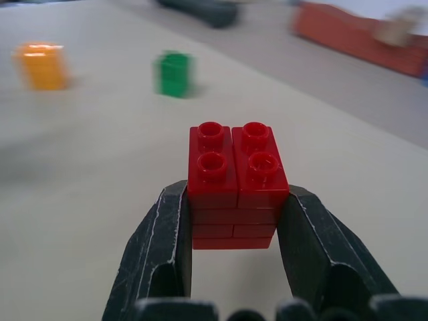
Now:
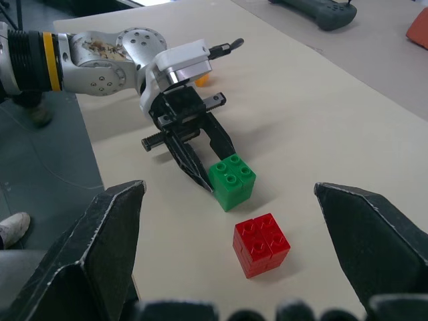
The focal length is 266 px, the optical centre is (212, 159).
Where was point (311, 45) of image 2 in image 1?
[200, 40]
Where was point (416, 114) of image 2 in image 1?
[309, 93]
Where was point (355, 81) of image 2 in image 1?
[246, 69]
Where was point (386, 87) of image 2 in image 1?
[278, 73]
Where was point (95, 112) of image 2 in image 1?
out of view
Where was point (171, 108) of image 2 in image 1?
out of view
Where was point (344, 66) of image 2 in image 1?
[234, 57]
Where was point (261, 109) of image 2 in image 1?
[137, 104]
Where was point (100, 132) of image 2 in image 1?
out of view
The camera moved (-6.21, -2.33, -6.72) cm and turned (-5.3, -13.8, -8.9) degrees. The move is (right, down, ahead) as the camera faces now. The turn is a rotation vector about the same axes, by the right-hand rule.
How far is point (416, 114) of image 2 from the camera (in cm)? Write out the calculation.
In image 1: (309, 93)
Lens distortion: small
With the camera's turn undone = (309, 93) rotated by (5.3, 13.8, 8.9) degrees = (408, 79)
Parallax in y = 79 − 114 = -35 px
Pixels from centre = 79 − 159 = -80 px
Depth = (focal length × move down − pixels from centre × move ahead) ÷ parallax = (266 × (-2.33) − (-80) × (-6.72)) ÷ (-35) = (-619.78 − 537.6) ÷ (-35) = -1157.38 ÷ (-35) = 33.1 cm
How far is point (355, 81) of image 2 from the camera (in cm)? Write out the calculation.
In image 1: (246, 69)
Lens distortion: small
With the camera's turn undone = (246, 69) rotated by (5.3, 13.8, 8.9) degrees = (335, 45)
Parallax in y = 45 − 81 = -36 px
Pixels from centre = 45 − 159 = -114 px
Depth = (focal length × move down − pixels from centre × move ahead) ÷ parallax = (266 × (-2.33) − (-114) × (-6.72)) ÷ (-36) = (-619.78 − 766.08) ÷ (-36) = -1385.86 ÷ (-36) = 38.5 cm
